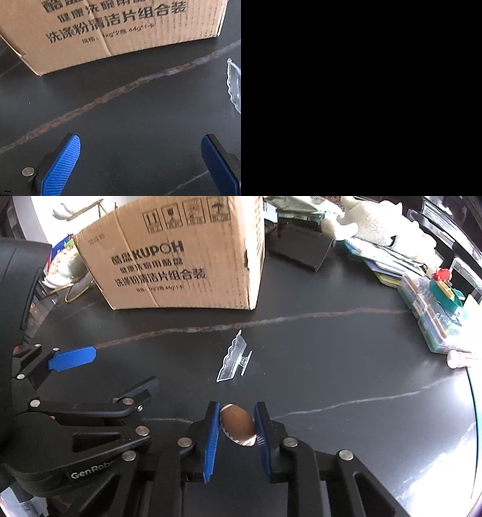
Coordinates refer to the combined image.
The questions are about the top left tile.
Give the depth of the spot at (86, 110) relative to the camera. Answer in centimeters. The depth is 18.3 cm.
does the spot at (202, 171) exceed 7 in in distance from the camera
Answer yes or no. No.
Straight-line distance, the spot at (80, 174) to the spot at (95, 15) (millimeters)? They're about 146 mm apart.
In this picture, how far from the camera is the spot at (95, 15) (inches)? Roughly 5.6 in from the viewpoint.
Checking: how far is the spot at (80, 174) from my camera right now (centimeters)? Close to 15.6 cm.
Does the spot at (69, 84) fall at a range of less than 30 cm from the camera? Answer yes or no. Yes.
